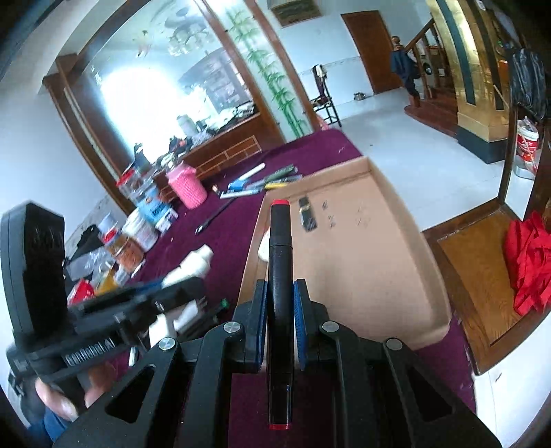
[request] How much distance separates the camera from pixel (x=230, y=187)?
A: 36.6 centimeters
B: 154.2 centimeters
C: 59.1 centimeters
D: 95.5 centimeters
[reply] C
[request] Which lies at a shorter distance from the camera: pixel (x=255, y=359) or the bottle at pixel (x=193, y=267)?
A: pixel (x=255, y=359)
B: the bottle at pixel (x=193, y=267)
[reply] A
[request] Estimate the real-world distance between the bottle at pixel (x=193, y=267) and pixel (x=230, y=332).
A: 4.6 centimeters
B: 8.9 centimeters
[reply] B
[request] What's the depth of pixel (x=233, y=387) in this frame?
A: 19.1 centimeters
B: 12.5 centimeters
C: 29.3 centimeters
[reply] A
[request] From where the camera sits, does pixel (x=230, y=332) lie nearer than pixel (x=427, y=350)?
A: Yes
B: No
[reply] A
